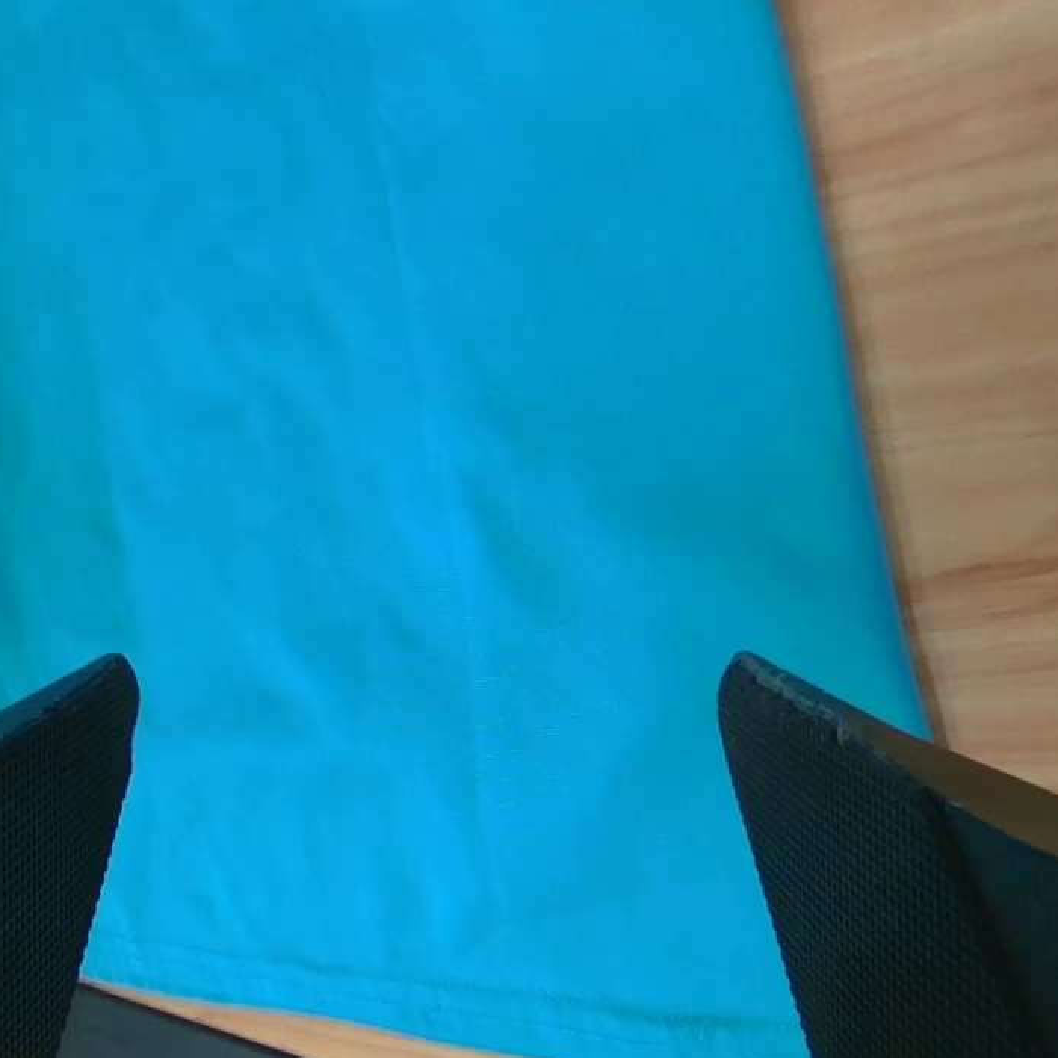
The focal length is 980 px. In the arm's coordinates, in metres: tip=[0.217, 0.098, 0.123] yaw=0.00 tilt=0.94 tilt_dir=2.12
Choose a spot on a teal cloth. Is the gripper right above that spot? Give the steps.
Teal cloth: pixel (346, 281)
Where the gripper would land: (705, 562)
Gap right in the picture: about -0.113 m
Gap up in the picture: about 0.078 m
Picture right, in the arm's axes = (cos(yaw), sin(yaw)) = (cos(0.00), sin(0.00)) = (1.000, 0.000)
Picture up, in the arm's axes = (-sin(yaw), cos(yaw)) = (0.000, 1.000)
Move = gap right * picture right + gap up * picture up = -0.113 * (1.000, 0.000) + 0.078 * (0.000, 1.000) = (-0.113, 0.078) m
New position = tip + move = (0.217, 0.098) + (-0.113, 0.078) = (0.104, 0.176) m
Distance to move = sqrt((-0.113)^2 + 0.078^2) = 0.137 m
Lined up (within 0.02 m)? 0.137 >= 0.02, so no
